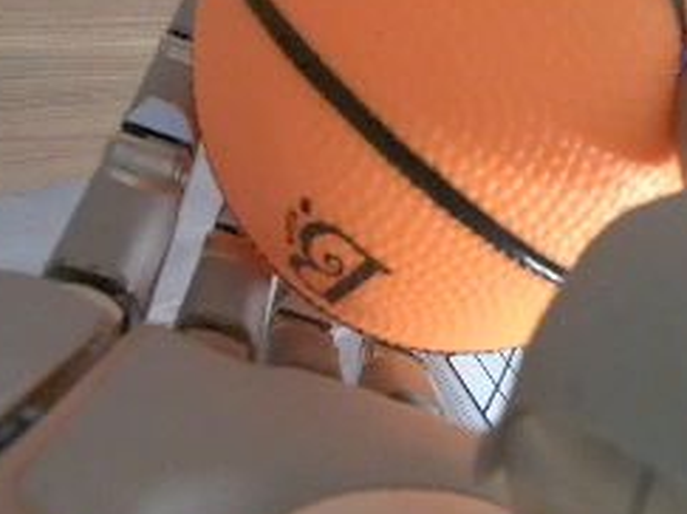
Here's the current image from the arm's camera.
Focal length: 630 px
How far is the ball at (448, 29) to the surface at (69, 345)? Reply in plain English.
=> Between the ball at (448, 29) and the surface at (69, 345), the distance is 2.4 in.
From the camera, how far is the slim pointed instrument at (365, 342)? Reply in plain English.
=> I can't see the slim pointed instrument here.
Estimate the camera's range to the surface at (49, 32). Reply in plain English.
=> Looking through the camera, the surface at (49, 32) is about 14.8 in away.
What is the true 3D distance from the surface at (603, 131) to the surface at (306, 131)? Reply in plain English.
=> The vector from the surface at (603, 131) to the surface at (306, 131) has a length of 1.7 in.
